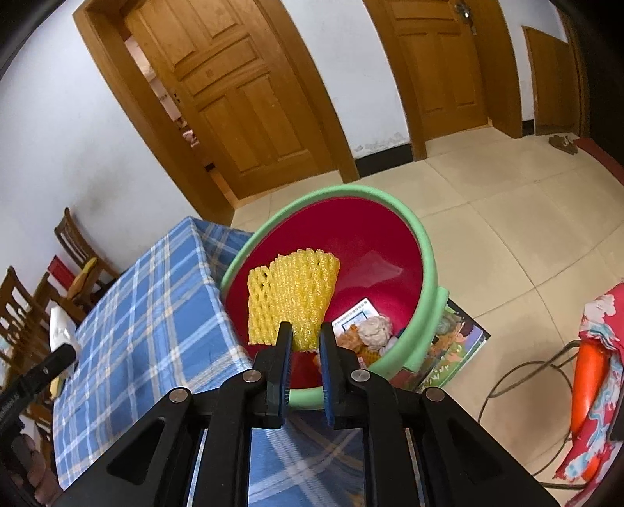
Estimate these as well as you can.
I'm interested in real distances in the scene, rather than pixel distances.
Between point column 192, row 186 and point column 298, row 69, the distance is 87.5 cm.
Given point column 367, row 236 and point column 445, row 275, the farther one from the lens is point column 445, row 275.
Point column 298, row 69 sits 84.4 cm from the camera.
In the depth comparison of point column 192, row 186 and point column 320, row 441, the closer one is point column 320, row 441.
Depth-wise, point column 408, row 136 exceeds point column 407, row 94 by 18.8 cm.
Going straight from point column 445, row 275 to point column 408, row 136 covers 85.4 cm.
